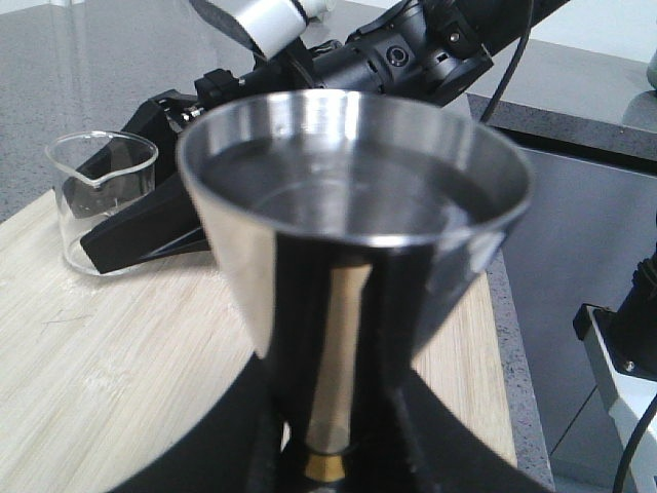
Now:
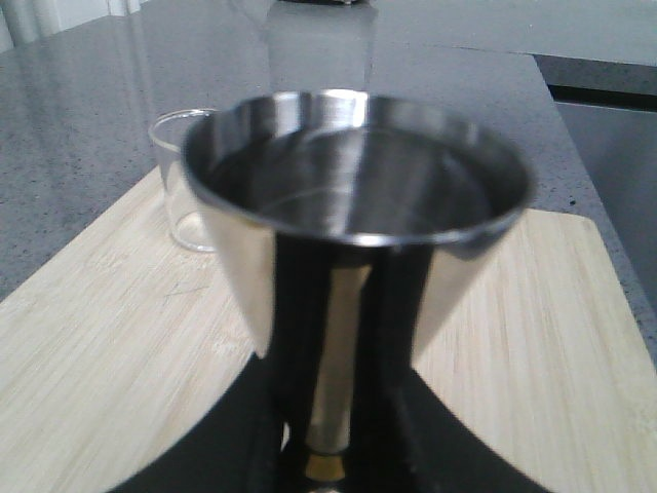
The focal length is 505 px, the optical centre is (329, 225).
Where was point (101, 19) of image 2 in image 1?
[39, 7]
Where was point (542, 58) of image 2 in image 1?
[475, 97]
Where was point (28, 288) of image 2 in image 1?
out of view
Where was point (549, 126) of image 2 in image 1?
hidden
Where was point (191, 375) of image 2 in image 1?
[56, 410]
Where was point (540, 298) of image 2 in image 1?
hidden
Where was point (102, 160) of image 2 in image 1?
[11, 165]
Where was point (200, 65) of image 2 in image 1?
[137, 69]
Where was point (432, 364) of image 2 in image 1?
hidden
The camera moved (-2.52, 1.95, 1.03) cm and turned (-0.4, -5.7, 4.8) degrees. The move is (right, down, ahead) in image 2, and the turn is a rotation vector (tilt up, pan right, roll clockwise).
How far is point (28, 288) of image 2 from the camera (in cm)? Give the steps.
In image 1: out of view, so can't triangulate
Depth by eye ≈ 23.1 cm
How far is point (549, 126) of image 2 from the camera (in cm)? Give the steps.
In image 1: hidden, so can't triangulate
Depth by eye ≈ 49.4 cm
